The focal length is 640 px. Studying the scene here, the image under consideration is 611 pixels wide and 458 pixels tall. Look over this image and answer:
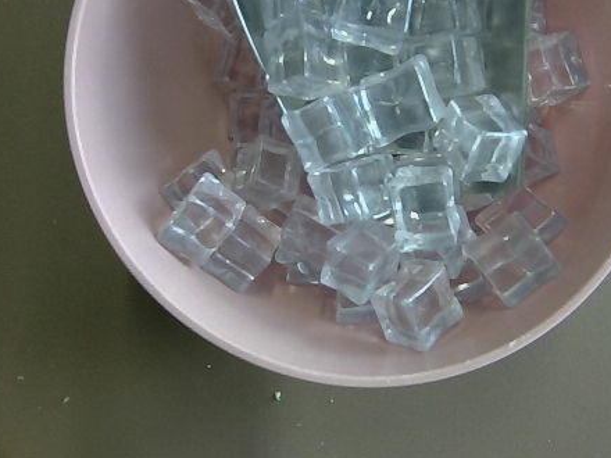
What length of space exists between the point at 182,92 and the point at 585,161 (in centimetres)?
16.7

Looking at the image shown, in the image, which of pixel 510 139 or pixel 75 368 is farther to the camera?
pixel 75 368

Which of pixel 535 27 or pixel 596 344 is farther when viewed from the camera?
pixel 596 344

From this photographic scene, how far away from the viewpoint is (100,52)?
22.3 cm

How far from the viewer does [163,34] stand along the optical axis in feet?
0.834

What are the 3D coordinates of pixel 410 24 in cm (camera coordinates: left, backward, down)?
(-3.6, -21.4, -7.0)

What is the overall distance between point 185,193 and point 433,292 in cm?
10.3

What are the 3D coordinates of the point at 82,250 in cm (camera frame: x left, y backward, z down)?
(10.6, -31.3, 1.0)

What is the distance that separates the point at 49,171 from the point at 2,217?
1.22 inches

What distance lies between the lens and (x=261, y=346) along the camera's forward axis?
22.0 centimetres

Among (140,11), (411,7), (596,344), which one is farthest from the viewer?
(596,344)

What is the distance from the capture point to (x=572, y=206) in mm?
243

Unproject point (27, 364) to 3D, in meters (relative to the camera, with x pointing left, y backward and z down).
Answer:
(0.131, -0.314, 0.064)

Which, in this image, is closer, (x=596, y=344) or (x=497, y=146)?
(x=497, y=146)

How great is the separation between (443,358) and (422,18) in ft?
0.382

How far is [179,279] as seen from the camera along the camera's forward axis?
230 mm

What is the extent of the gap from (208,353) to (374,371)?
0.117 metres

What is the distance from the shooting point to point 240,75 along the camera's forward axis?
280 millimetres

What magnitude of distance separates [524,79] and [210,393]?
0.201 meters

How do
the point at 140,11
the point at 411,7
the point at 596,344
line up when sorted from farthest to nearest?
the point at 596,344 → the point at 140,11 → the point at 411,7

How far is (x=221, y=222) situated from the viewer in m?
0.240

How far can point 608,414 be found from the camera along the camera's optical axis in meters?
0.306

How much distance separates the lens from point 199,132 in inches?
11.17
